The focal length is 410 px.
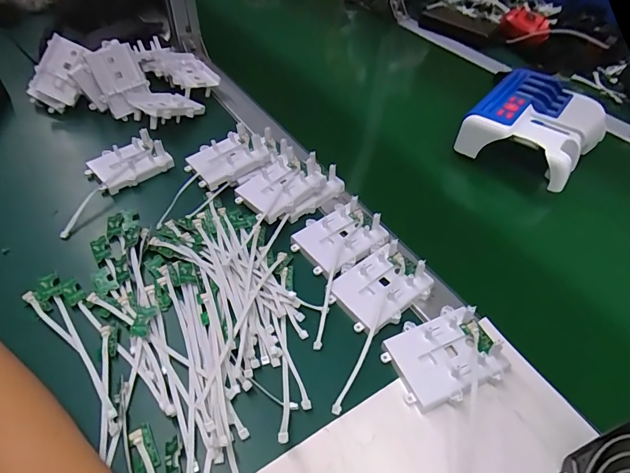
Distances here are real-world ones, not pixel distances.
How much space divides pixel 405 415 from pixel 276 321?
126mm

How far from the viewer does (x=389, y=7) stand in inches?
30.12

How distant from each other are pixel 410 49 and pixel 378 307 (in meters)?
0.74

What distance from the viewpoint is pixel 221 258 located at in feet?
1.25

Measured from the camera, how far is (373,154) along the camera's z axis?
122.9cm

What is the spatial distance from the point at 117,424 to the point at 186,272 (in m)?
0.13

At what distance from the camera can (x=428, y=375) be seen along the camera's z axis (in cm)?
31.3

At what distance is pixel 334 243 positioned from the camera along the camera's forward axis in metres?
0.40

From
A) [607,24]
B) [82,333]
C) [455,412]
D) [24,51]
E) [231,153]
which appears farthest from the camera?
[607,24]

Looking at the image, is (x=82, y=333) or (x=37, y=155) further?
(x=37, y=155)

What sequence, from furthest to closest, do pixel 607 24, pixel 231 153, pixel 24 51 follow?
pixel 607 24, pixel 24 51, pixel 231 153

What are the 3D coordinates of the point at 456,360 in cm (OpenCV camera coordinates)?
(11.1, 9.7, 31.7)

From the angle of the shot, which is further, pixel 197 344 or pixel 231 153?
pixel 231 153

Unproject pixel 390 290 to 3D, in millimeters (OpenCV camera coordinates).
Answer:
(66, 48, 356)

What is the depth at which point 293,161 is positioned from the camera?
442mm

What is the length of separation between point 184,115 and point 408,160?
2.712 feet

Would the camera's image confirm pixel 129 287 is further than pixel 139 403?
Yes

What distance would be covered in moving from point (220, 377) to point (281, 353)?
5.1 centimetres

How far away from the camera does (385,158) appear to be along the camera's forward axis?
4.027 ft

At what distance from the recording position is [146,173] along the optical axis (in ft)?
1.52

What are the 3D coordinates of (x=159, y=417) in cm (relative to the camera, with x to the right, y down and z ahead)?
(-11.4, 13.2, 29.6)

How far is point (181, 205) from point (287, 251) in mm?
130

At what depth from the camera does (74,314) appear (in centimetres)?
35.0
